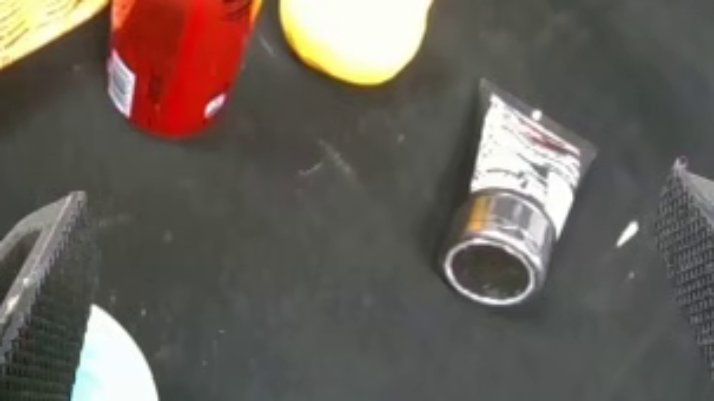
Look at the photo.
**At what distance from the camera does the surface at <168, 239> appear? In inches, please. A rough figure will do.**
around 13 inches

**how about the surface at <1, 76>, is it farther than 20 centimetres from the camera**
yes

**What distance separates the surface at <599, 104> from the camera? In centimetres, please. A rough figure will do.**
around 46 centimetres

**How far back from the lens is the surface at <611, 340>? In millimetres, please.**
around 386 millimetres

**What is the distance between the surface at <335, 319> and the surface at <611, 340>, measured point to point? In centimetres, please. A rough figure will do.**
around 15 centimetres

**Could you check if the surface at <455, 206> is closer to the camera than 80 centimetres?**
yes

